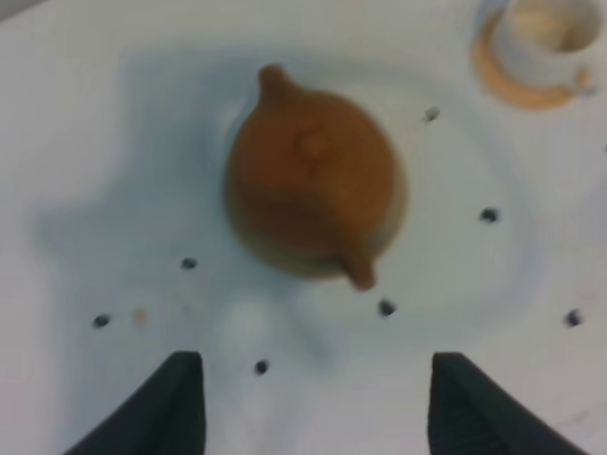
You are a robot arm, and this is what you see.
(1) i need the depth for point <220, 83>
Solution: 37.1 cm
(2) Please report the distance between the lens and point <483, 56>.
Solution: 36.7 cm
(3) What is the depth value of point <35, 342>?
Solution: 33.8 cm
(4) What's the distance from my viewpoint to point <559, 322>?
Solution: 32.4 cm
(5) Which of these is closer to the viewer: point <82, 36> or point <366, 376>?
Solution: Point <366, 376>
